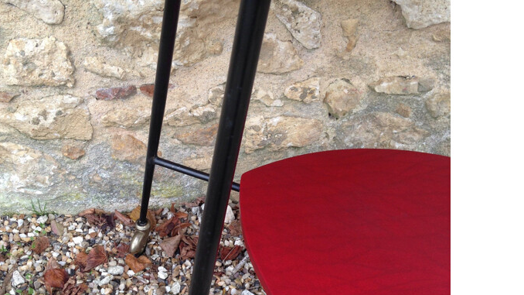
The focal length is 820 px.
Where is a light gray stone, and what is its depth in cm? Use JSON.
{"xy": [145, 8], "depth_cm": 115.6}
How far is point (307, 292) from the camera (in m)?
0.872
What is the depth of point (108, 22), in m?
1.164
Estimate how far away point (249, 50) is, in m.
0.702
